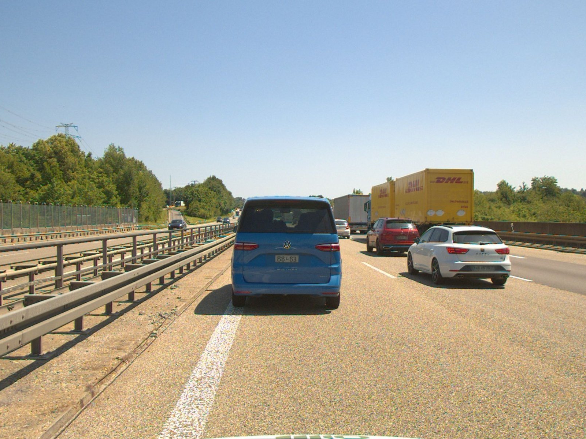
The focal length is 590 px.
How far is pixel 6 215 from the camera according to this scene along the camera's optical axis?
173ft

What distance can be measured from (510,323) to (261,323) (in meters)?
3.77

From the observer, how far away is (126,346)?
669cm

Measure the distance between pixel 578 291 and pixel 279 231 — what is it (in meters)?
7.75

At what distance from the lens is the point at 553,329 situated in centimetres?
859

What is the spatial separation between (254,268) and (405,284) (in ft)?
19.4

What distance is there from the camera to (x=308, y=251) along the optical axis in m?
9.60

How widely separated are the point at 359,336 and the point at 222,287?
597 centimetres

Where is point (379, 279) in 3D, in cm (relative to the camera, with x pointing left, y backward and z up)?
(-227, -1542, -150)

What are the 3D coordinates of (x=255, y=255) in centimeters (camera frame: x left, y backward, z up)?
(61, -960, -57)

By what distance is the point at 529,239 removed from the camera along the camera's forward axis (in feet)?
128

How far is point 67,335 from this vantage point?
7.23 metres

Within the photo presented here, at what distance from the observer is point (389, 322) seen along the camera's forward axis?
29.6ft

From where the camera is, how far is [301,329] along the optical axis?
27.3 ft

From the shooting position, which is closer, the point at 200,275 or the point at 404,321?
the point at 404,321

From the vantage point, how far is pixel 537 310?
10390mm

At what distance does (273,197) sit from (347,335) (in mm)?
3053

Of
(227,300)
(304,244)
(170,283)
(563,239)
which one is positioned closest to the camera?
(304,244)

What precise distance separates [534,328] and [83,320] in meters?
6.23

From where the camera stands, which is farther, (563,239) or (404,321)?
(563,239)

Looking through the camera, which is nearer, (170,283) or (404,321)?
(404,321)

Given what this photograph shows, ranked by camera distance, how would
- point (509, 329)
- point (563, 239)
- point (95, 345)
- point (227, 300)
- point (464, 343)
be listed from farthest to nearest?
point (563, 239)
point (227, 300)
point (509, 329)
point (464, 343)
point (95, 345)

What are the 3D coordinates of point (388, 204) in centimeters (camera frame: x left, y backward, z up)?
(-643, -3966, 98)
